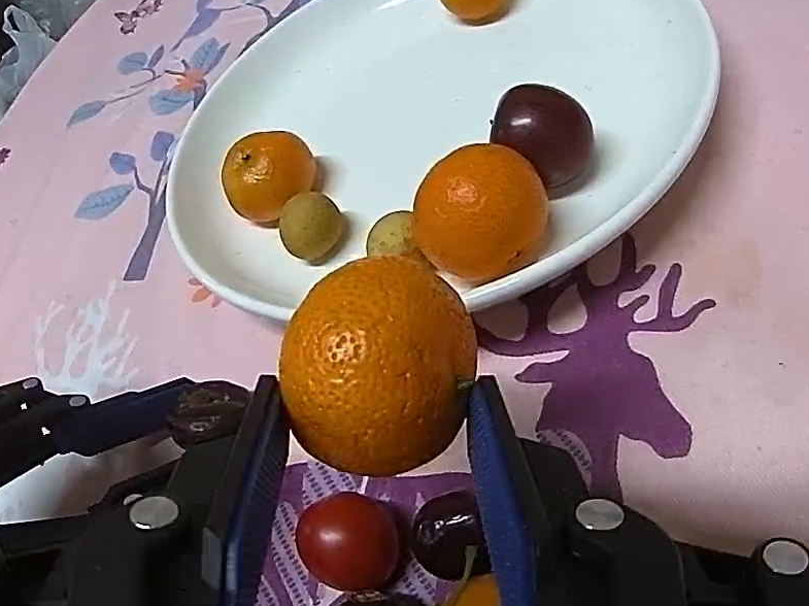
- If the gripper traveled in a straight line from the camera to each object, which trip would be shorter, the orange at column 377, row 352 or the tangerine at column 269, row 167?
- The orange.
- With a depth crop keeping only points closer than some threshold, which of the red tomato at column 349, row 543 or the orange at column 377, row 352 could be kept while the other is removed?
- The orange.
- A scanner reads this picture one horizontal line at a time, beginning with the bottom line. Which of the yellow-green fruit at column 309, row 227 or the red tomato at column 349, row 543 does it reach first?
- The red tomato.
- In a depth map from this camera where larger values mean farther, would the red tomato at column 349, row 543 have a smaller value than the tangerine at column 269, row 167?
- Yes.
